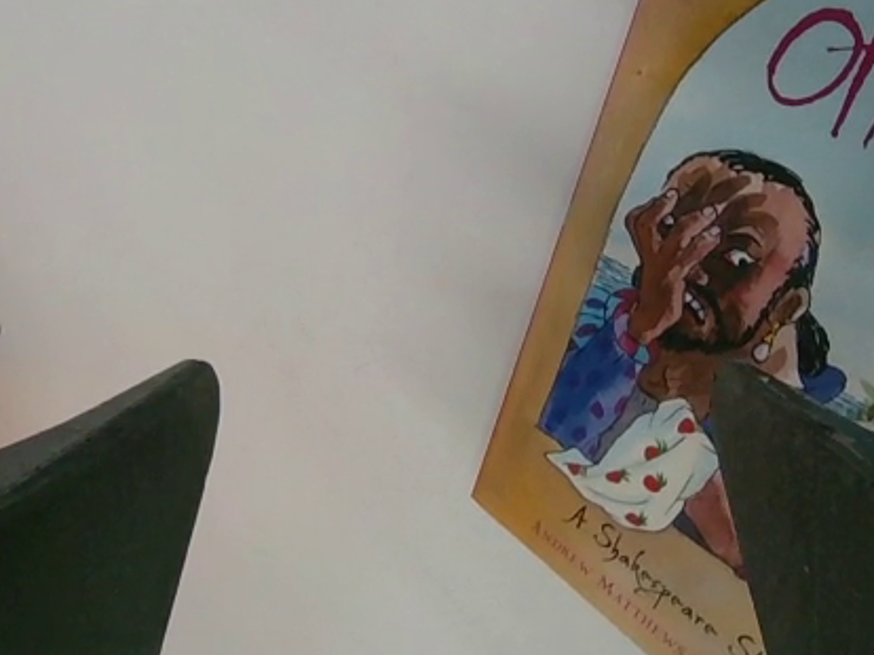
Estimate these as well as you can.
[request] Give the depth of the orange Othello book located at <870, 182> relative to the camera. Give it in cm.
[reply] 16.3
[request] I need to line up with the orange Othello book located at <870, 182>. How far sideways in cm? Positive means right.
[reply] +8.1
